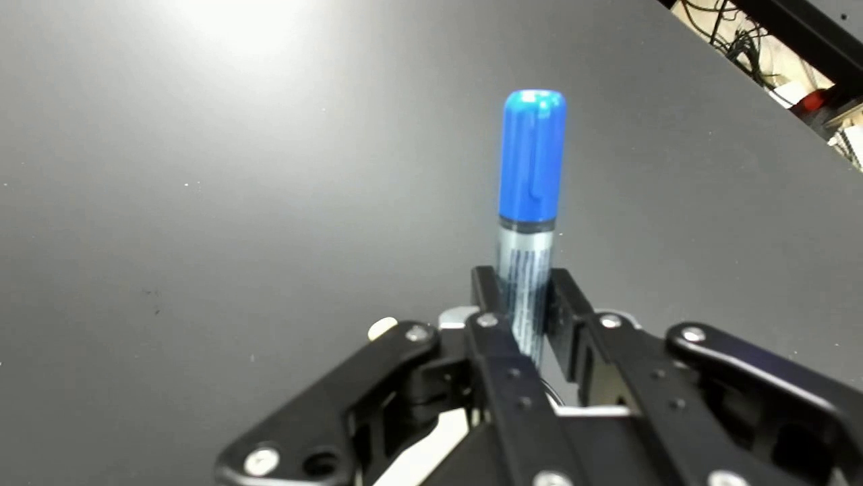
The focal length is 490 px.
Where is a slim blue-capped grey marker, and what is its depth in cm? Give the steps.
Position in the image: (534, 109)
Edge pixels: (500, 225), (553, 228)
Size in pixels = √((553 − 500)² + (228 − 225)²) = 53 px
True size ≈ 1.6 cm
Depth = focal length × true size / size in pixels = 490 × 1.6 / 53 = 14.8 cm
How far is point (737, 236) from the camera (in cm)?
34.4
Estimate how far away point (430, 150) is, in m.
0.34
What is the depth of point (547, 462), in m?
0.07
